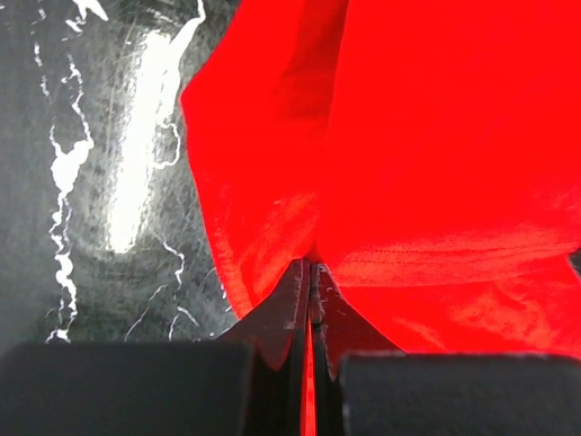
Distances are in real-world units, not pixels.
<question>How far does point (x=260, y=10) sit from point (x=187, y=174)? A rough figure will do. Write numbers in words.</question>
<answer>eight centimetres</answer>
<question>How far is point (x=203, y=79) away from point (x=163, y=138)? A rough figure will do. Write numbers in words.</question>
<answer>three centimetres</answer>
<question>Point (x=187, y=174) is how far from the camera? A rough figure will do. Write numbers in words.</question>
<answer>twenty-one centimetres</answer>
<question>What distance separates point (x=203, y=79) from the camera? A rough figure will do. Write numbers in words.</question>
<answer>nineteen centimetres</answer>
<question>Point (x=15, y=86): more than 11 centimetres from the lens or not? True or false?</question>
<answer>true</answer>
